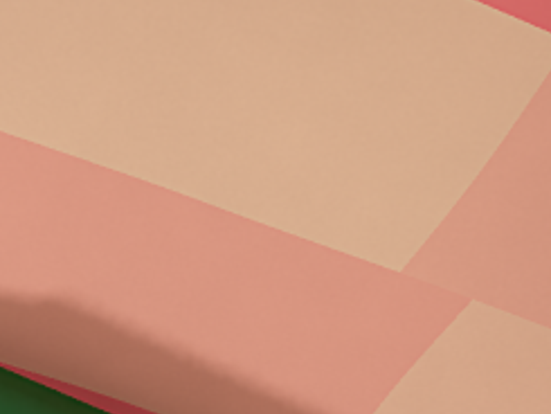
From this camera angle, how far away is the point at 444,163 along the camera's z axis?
0.507 ft

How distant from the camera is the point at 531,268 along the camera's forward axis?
6.53 inches

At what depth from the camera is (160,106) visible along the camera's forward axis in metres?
0.15

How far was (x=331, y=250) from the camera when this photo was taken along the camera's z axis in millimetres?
163

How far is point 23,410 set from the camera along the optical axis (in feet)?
0.54
